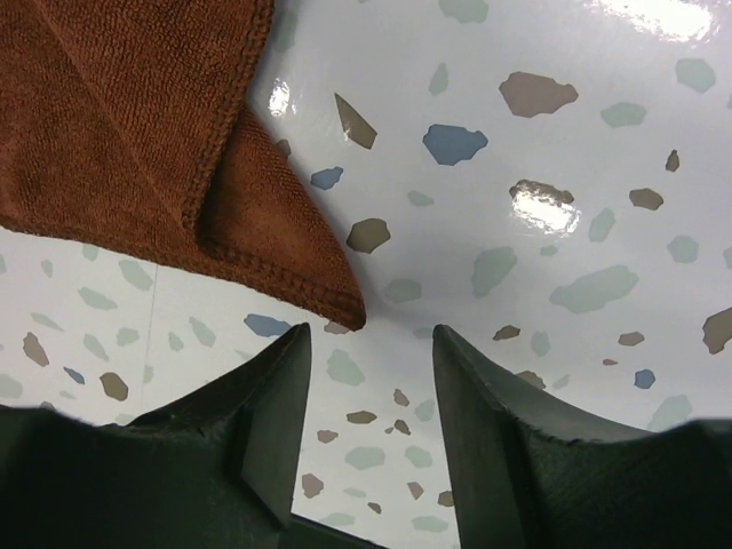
Q: Nearer to camera: the spot at pixel 211,161, or the spot at pixel 31,458?
A: the spot at pixel 31,458
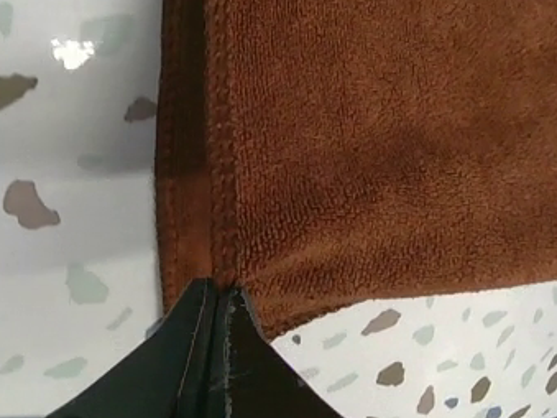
Q: Nearer to camera: the spot at pixel 4,65, or the spot at pixel 370,344?
A: the spot at pixel 4,65
